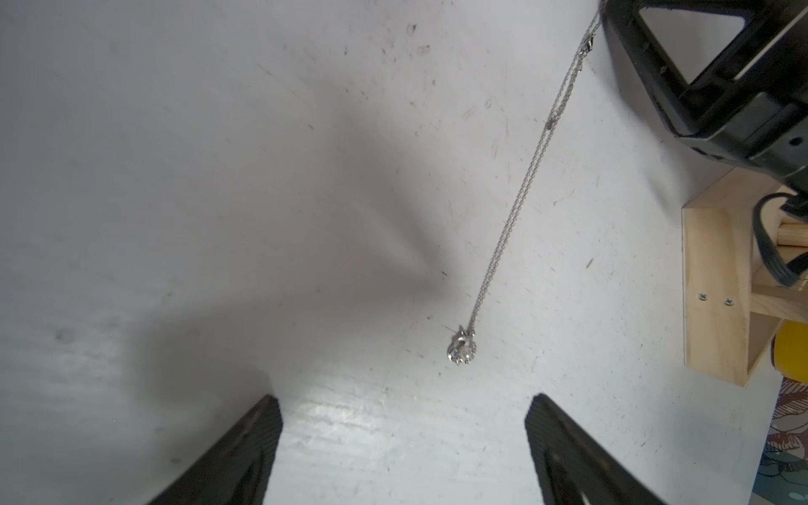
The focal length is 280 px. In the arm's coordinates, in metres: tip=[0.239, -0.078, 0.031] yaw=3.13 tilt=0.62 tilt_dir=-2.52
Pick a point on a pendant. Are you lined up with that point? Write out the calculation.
Pendant: at (462, 349)
Spot straight below the gripper: (374, 375)
Offset right in the picture ≈ 0.044 m
Offset up in the picture ≈ 0.000 m
Picture right, in the arm's axes = (cos(yaw), sin(yaw)) = (cos(3.13), sin(3.13)) = (-1.000, 0.012)
Picture up, in the arm's axes = (-sin(yaw), cos(yaw)) = (-0.012, -1.000)
Move = offset right * picture right + offset up * picture up = 0.044 * (-1.000, 0.012) + 0.000 * (-0.012, -1.000) = (-0.044, 0.001) m
New position = tip + move = (0.239, -0.078) + (-0.044, 0.001) = (0.195, -0.077) m
Length of the move = sqrt((-0.044)^2 + 0.001^2) = 0.044 m
Lined up (within 0.02 m)? 0.044 >= 0.02, so no
